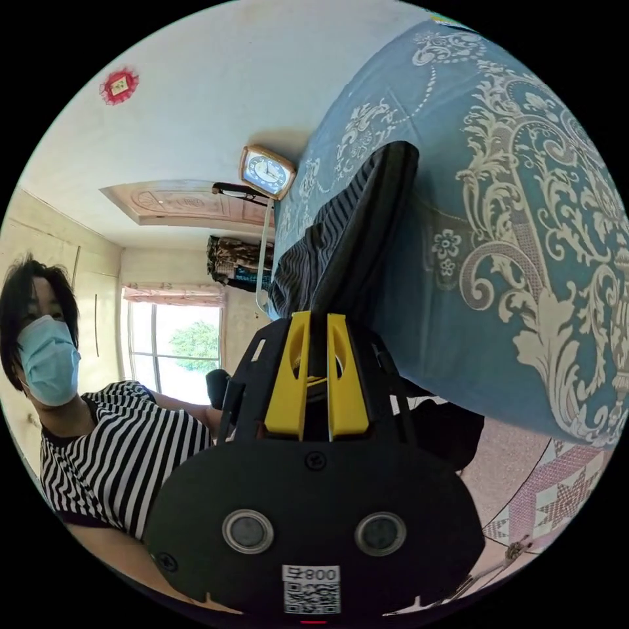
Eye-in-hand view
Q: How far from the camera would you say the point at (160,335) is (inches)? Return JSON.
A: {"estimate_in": 121.0}
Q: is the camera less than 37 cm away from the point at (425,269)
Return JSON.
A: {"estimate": true}
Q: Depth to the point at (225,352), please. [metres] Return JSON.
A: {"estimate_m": 3.465}
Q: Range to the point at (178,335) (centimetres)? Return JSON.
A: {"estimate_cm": 321.2}
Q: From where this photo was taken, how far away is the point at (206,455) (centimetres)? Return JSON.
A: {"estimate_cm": 4.3}
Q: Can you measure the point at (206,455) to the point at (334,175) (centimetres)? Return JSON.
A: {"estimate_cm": 67.8}
